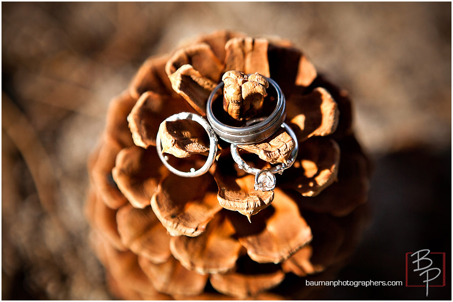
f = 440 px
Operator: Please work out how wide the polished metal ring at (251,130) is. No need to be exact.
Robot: 2 cm
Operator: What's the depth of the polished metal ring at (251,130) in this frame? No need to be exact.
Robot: 12 cm
